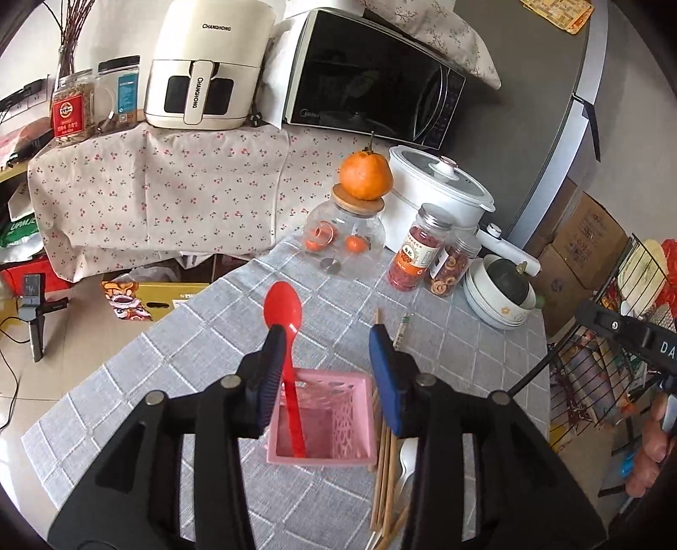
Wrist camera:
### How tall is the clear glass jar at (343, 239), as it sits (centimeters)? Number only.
12.0

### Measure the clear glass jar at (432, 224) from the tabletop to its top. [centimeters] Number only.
14.4

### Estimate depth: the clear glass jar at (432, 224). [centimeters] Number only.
35.2

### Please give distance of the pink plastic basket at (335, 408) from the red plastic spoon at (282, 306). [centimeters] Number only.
14.7

